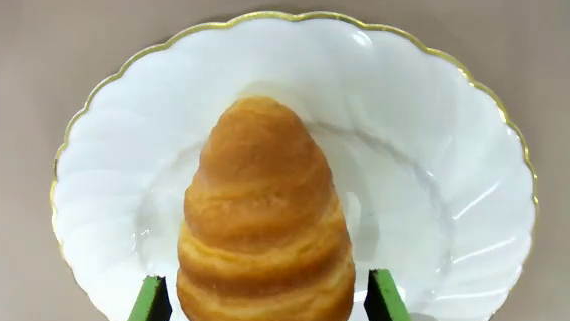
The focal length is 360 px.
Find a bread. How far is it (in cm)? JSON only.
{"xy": [265, 273], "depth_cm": 10.9}
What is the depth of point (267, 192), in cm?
10.2
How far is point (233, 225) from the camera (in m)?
0.11
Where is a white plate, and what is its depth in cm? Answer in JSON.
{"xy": [426, 154], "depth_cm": 11.3}
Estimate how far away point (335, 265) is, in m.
0.11
